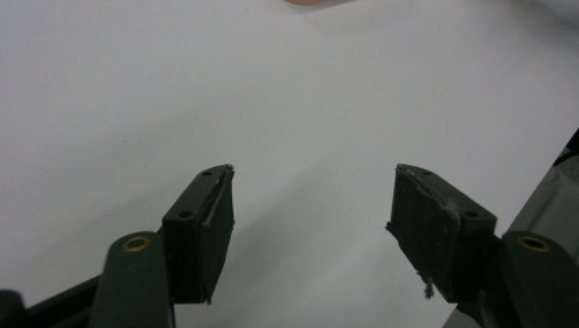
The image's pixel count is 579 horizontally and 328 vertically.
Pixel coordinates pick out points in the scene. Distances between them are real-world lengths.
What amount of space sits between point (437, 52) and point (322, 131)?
150 mm

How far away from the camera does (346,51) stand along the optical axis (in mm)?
218

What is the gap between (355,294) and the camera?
135 mm

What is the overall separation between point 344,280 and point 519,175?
0.153m

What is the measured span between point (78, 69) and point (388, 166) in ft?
0.596

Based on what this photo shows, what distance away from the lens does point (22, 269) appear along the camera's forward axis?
4.37 inches

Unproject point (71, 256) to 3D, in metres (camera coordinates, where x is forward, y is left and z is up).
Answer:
(0.117, 0.087, -0.036)

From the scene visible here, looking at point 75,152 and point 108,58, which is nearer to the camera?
point 75,152

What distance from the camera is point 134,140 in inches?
5.77

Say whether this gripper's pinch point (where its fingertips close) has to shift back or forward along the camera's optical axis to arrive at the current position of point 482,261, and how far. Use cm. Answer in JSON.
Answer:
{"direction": "back", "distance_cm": 4.4}

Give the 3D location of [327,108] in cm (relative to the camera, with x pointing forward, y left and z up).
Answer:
(18.6, -2.3, 3.5)

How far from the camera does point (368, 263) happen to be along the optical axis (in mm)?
144

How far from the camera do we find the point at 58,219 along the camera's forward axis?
0.122 metres

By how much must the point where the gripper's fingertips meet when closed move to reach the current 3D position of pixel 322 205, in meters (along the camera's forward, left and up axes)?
(0.039, -0.008, -0.014)

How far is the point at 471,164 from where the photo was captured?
0.637 ft

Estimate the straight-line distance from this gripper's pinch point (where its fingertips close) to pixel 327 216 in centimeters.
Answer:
4.3

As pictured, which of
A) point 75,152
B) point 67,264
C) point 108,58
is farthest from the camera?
point 108,58

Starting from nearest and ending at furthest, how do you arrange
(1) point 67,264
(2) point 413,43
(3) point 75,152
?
(1) point 67,264 < (3) point 75,152 < (2) point 413,43

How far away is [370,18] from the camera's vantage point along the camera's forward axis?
248 mm

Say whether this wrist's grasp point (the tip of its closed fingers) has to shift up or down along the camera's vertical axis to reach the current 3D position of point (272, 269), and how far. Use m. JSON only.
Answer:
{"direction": "down", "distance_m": 0.039}

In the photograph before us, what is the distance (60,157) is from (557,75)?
39.9 centimetres

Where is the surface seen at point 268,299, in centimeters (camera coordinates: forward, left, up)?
(12.5, 0.9, -5.7)

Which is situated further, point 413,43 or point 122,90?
point 413,43

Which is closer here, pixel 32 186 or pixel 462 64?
pixel 32 186

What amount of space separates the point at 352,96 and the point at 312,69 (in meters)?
0.033

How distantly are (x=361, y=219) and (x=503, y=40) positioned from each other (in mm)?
269

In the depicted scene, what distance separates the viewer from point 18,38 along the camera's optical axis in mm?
159
